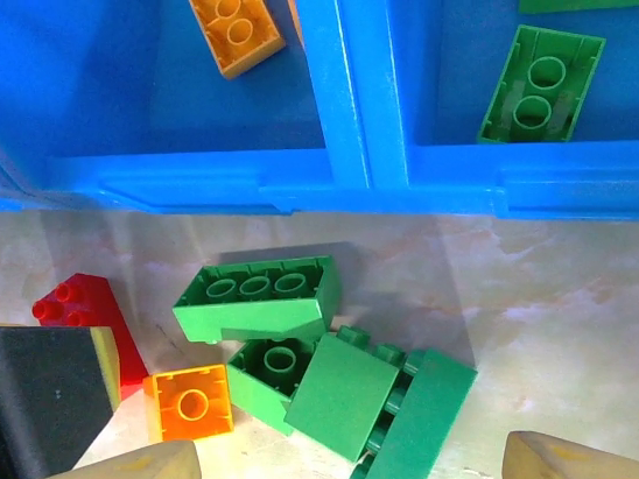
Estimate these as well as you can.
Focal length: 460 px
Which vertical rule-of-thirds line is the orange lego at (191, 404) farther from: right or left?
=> right
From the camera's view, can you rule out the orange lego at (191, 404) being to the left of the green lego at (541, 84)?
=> no
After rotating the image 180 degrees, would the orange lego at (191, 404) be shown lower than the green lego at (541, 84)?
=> no
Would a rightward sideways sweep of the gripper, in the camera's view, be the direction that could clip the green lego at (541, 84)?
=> yes
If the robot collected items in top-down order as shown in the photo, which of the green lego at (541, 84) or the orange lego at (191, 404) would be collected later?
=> the orange lego
